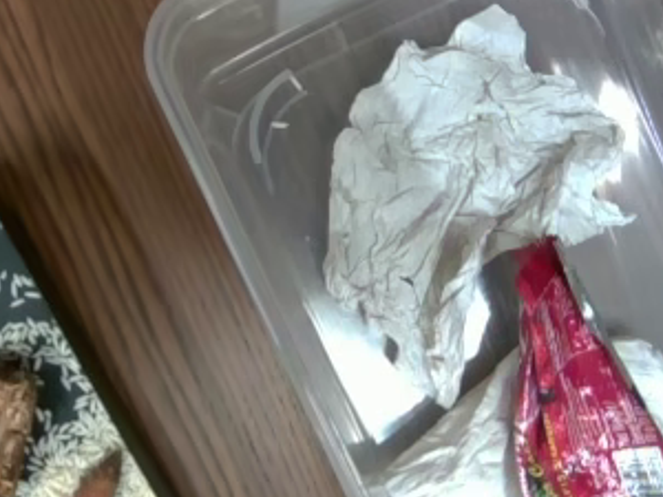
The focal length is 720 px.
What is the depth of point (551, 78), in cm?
27.8
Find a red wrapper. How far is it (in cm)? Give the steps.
Pixel: (593, 453)
Edges: (515, 431), (639, 400)
Size in pixels = √((639 - 515)² + (431 - 400)²) = 128 px
True size ≈ 4.8 cm
Distance = focal length × true size / size in pixels = 720 × 4.8 / 128 = 27.0 cm
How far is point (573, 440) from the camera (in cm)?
27.1
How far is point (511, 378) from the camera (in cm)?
28.0
